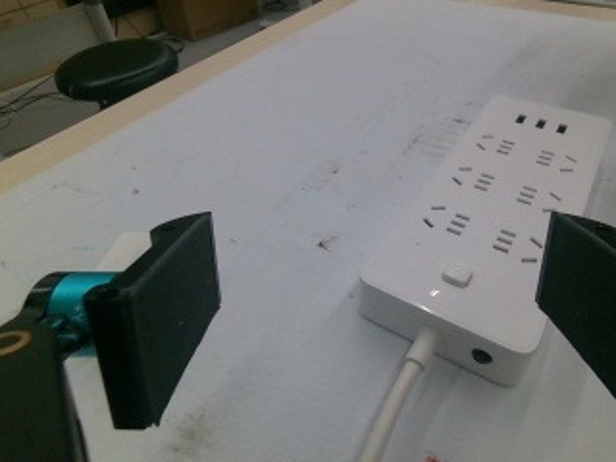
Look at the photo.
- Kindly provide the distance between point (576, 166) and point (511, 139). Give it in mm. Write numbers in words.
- Forty-four millimetres
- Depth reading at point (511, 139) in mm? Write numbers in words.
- Two hundred sixty-nine millimetres
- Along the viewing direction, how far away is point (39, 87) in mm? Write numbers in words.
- Two thousand one hundred fifty-one millimetres
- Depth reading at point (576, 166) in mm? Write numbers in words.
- Two hundred forty-three millimetres
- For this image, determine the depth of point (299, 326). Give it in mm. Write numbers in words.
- Two hundred nineteen millimetres
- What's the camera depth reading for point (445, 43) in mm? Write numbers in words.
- Four hundred sixty-five millimetres
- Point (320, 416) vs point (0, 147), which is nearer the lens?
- Point (320, 416)
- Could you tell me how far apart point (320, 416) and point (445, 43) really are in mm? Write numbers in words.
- Four hundred thirty-six millimetres
